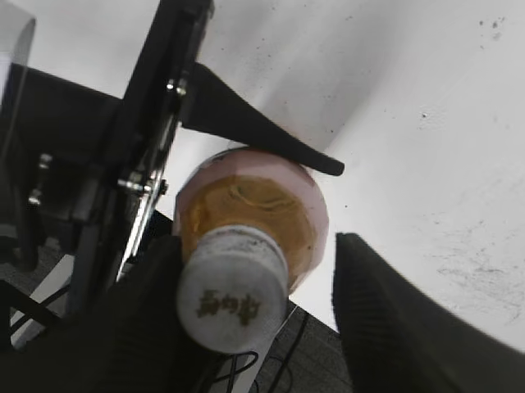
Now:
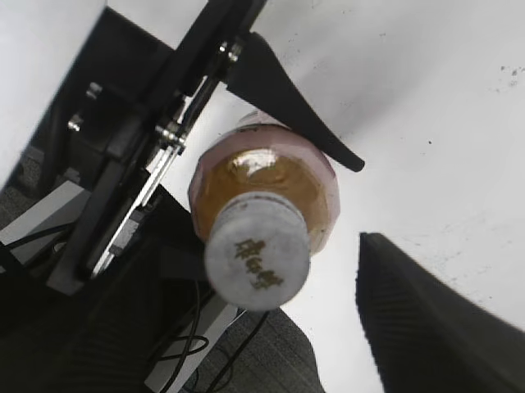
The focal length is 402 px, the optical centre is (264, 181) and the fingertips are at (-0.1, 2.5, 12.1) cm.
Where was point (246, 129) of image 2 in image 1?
[215, 158]
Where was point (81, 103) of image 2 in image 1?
[40, 177]
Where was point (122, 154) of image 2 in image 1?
[88, 217]
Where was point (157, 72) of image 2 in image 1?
[107, 126]
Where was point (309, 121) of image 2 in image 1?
[274, 137]
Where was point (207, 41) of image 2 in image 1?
[152, 83]
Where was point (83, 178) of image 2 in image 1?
[62, 245]
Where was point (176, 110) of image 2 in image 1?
[139, 156]
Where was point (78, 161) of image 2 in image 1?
[53, 231]
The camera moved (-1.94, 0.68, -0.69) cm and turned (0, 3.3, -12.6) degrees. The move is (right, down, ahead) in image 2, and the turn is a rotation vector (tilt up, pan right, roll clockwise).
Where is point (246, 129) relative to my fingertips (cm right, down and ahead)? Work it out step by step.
In image 1: (215, 158)
Lens distortion: small
With the camera's turn undone = (215, 158) rotated by (0, -3.3, 12.6) degrees = (198, 145)
Shift in x = 198 − 246 = -48 px
Pixels from centre = 198 − 264 = -66 px
Depth = (focal length × move right − pixels from centre × move ahead) / shift = (402 × (-1.94) − (-66) × (-0.69)) / (-48) = (-779.88 − 45.54) / (-48) = -825.42 / (-48) = 17.2 cm
Right of the camera = (x − centre x) × depth / focal length = (246 − 264) × 17.2 / 402 = -0.8 cm
Down from the camera = (y − centre y) × depth / focal length = (129 − 181) × 17.2 / 402 = -2.2 cm
From the fingertips = (right, down, depth) − fingertips = (-0.8, -2.2, 17.2) − (-0.1, 2.5, 12.1) = (-0.7, -4.7, 5.1) cm
Between the fingers? no
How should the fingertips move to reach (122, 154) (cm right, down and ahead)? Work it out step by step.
In image 1: (88, 217)
Lens distortion: small
With the camera's turn undone = (88, 217) rotated by (0, -3.3, 12.6) degrees = (56, 175)
Shift in x = 56 − 122 = -66 px
Pixels from centre = 56 − 264 = -208 px
Depth = (focal length × move right − pixels from centre × move ahead) / shift = (402 × (-1.94) − (-208) × (-0.69)) / (-66) = (-779.88 − 143.52) / (-66) = -923.4 / (-66) = 14.0 cm
Right of the camera = (x − centre x) × depth / focal length = (122 − 264) × 14.0 / 402 = -4.9 cm
Down from the camera = (y − centre y) × depth / focal length = (154 − 181) × 14.0 / 402 = -0.9 cm
From the fingertips = (right, down, depth) − fingertips = (-4.9, -0.9, 14.0) − (-0.1, 2.5, 12.1) = (-4.8, -3.4, 1.9) cm
Between the fingers? no
